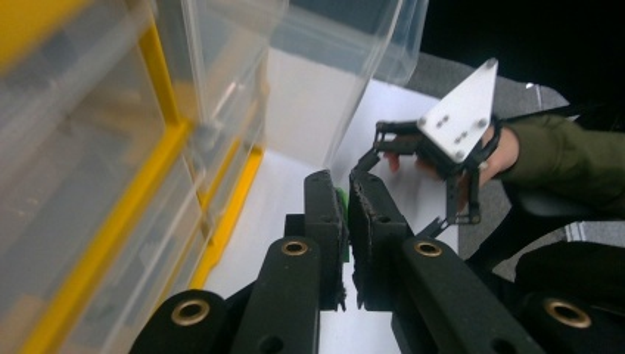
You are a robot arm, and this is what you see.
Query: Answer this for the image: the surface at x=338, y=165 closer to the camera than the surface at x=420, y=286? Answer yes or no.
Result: no
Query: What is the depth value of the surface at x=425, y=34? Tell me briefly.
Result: Looks like 133.2 centimeters.
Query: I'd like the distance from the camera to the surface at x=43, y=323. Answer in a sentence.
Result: I'd say 11.5 centimeters.
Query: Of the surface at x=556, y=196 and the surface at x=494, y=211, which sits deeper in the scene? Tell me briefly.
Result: The surface at x=494, y=211.
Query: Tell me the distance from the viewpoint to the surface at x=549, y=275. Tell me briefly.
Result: 55.8 centimeters or so.
